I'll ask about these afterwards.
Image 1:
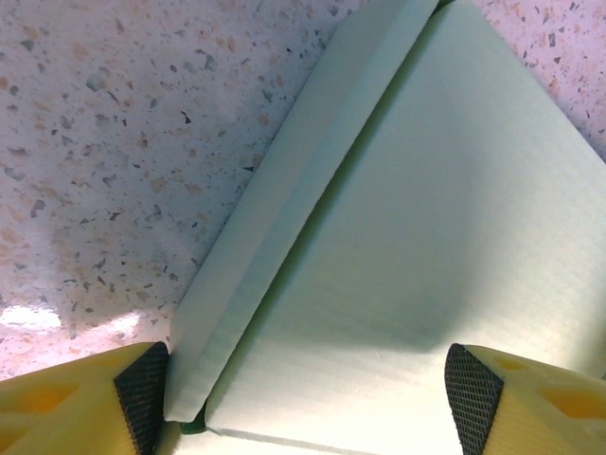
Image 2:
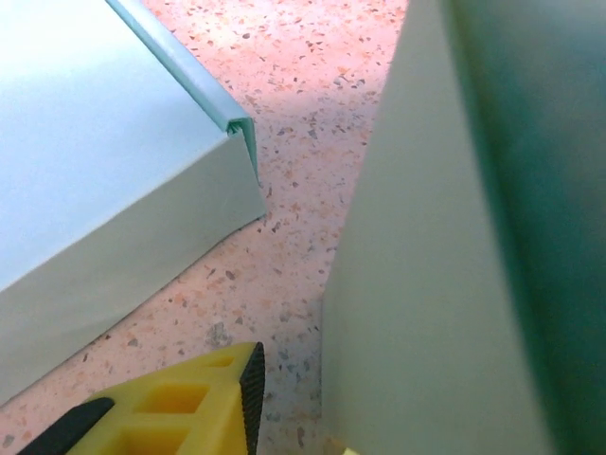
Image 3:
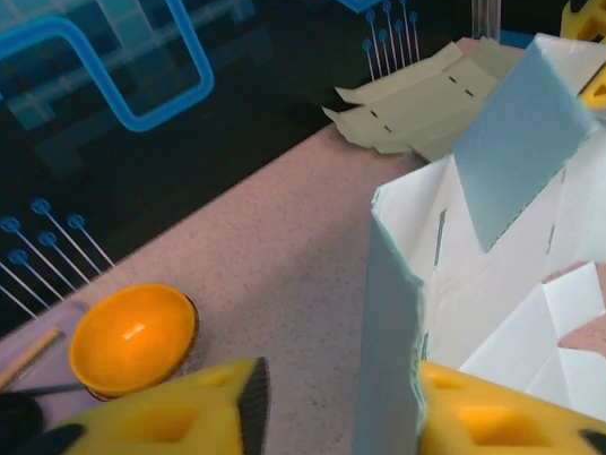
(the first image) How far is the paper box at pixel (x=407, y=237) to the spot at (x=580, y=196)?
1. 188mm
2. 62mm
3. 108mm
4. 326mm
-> 2
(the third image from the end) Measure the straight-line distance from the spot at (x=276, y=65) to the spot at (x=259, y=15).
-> 13mm
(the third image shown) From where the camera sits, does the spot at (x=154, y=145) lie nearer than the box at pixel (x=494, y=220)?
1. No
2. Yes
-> 1
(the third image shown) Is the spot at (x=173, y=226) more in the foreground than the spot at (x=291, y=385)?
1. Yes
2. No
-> 2
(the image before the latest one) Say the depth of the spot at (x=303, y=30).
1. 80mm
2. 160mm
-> 2
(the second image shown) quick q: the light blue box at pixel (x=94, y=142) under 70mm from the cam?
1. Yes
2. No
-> 2
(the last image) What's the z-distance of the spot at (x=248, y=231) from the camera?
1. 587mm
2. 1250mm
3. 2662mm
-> 1
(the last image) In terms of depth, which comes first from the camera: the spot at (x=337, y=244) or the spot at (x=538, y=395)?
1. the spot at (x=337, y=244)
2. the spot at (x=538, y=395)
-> 2
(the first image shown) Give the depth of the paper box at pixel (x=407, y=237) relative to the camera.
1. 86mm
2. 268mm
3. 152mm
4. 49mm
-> 1
